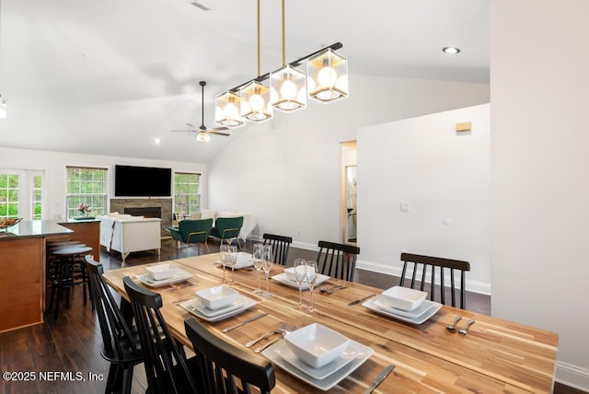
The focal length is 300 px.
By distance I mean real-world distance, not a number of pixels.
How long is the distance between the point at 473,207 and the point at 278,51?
3989 mm

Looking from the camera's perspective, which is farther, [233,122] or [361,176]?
[361,176]

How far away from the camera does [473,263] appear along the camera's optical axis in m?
3.99

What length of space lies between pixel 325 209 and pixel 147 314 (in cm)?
574

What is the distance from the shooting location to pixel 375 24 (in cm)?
309

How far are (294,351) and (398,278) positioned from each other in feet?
12.9

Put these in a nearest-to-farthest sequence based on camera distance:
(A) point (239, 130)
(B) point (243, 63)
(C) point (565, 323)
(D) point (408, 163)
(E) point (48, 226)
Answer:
(C) point (565, 323) → (E) point (48, 226) → (D) point (408, 163) → (B) point (243, 63) → (A) point (239, 130)

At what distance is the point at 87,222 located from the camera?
4.96 metres

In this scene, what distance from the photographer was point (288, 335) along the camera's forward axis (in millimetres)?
1046

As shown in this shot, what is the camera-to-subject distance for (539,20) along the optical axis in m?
2.14

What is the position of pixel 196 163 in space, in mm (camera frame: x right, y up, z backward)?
(-3430, 1176, -10367)

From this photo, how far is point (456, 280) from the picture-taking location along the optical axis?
4043 mm

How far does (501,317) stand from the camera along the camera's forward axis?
2.35m

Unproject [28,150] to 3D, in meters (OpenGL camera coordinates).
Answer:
(-6.54, 1.14, -7.29)

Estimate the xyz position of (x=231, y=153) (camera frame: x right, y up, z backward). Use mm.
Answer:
(-2018, 1400, -9484)

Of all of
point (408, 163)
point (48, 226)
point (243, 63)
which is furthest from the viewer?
point (243, 63)

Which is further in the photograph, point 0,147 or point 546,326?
point 0,147

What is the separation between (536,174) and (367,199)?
293cm

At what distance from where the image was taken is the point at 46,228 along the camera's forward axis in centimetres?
352

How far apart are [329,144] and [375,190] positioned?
2.18 metres

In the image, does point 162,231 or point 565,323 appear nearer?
point 565,323

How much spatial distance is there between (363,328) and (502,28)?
2.52m

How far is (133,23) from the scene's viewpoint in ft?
14.4
